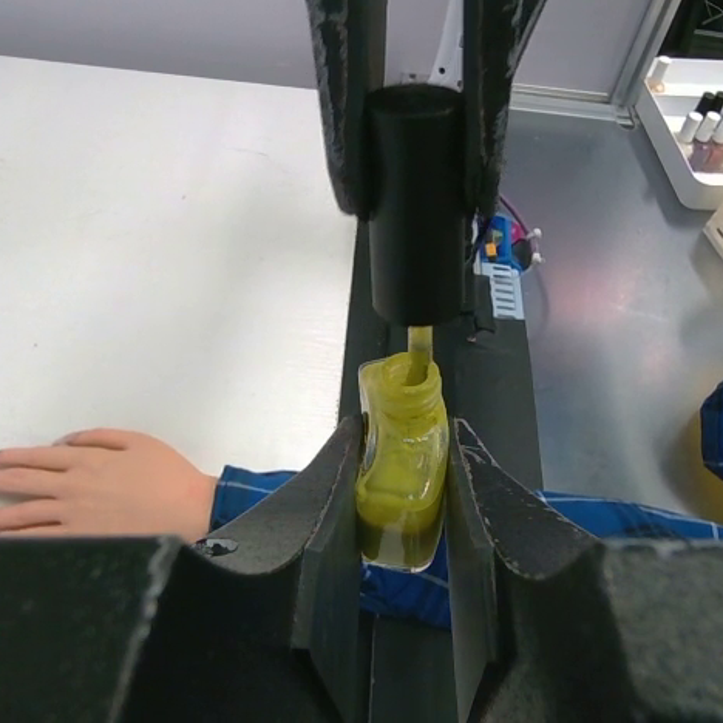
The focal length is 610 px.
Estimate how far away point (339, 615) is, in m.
0.096
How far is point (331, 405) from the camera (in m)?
0.503
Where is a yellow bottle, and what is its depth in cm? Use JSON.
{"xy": [403, 464], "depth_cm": 11.6}
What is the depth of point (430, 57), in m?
0.770
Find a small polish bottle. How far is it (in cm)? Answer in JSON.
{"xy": [703, 139], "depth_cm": 70.9}
